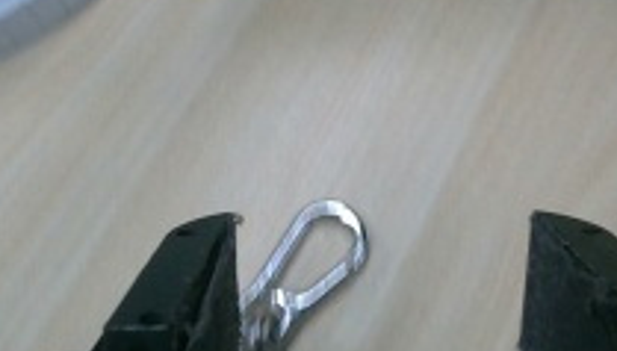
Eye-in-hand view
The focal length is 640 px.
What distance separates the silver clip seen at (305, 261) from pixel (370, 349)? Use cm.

3.1 cm

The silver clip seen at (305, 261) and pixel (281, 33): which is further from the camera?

pixel (281, 33)

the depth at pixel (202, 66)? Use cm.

21.2 cm

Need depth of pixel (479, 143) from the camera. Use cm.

19.3 cm

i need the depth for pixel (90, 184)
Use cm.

19.8 cm

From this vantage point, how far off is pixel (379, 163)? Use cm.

19.3 cm

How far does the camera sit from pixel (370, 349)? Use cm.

17.0 cm

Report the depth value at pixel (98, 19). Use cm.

22.3 cm

